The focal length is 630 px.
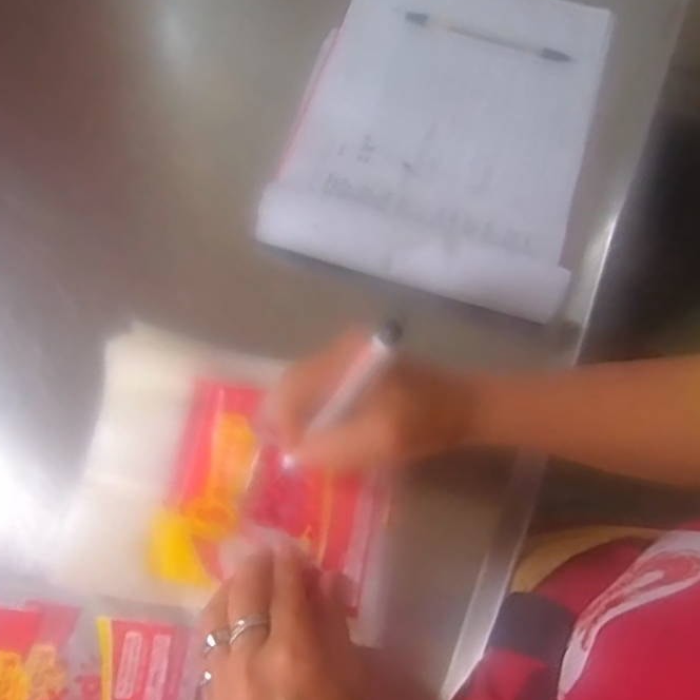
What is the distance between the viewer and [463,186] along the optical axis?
0.483m

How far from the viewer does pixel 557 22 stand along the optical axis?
0.567m

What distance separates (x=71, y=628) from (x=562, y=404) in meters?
0.298

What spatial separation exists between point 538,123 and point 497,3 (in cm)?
13.7

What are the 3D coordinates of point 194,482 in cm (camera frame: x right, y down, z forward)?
(-9.0, 7.6, 35.0)

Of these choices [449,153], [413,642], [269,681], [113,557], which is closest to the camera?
[269,681]

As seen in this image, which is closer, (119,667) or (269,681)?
(269,681)

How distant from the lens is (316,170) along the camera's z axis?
1.549 ft

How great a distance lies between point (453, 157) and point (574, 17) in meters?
0.191

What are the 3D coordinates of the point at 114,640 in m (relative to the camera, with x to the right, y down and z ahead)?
(-0.136, 0.168, 0.342)

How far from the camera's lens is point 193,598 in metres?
0.339

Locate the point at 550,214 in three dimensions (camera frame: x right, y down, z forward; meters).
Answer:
(0.142, -0.097, 0.481)

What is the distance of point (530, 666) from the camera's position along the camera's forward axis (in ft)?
0.991

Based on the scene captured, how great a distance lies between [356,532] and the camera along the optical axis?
0.361m

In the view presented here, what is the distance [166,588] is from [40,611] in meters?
0.081

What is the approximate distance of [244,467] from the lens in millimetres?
360

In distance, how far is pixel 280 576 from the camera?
0.320 meters

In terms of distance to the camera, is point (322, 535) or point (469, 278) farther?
point (469, 278)

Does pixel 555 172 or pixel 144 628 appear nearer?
pixel 144 628

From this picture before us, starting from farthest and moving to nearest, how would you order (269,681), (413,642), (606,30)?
1. (606,30)
2. (413,642)
3. (269,681)

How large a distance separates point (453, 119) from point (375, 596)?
0.363 metres

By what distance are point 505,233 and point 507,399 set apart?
17.3cm

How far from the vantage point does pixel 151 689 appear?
1.095 feet
